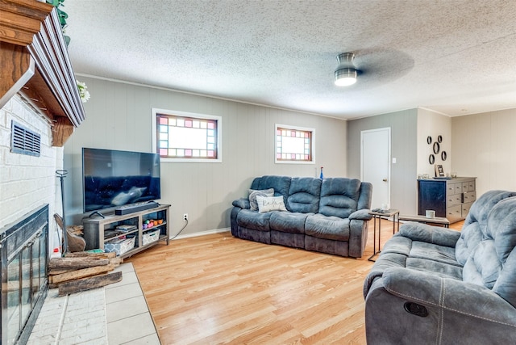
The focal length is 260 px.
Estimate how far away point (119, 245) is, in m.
3.018
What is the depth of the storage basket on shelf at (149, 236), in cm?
350.4
